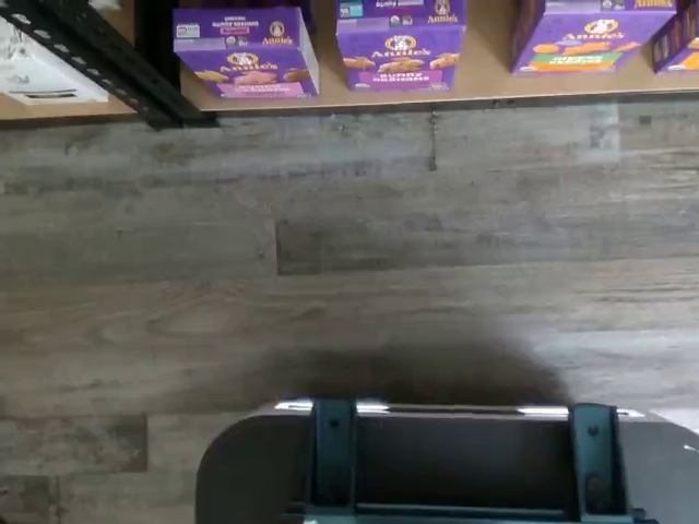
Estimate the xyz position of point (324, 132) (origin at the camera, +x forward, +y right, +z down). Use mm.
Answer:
(979, -51, -210)

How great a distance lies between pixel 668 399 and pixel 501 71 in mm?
509

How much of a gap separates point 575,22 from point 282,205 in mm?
466

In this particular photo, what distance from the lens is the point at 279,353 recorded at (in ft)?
3.17

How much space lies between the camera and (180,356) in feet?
3.20

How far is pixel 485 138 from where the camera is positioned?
96.2cm

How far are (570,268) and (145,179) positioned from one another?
25.15 inches

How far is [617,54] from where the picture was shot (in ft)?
2.66

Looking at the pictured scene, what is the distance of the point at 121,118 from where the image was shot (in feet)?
3.28

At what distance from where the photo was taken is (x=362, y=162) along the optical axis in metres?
0.97

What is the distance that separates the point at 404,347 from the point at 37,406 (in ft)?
1.81

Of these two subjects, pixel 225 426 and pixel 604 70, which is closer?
pixel 604 70

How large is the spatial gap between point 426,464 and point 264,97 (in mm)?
534

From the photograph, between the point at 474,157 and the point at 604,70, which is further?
the point at 474,157

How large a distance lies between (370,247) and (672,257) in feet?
1.40

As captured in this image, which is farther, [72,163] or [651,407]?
[72,163]

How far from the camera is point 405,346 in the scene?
3.120ft

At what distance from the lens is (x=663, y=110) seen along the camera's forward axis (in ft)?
3.12

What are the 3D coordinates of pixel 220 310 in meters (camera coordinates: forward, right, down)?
(0.975, -0.206, 0.054)

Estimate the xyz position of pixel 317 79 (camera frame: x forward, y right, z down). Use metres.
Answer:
(0.889, -0.056, -0.262)

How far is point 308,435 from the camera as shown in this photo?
62.1cm
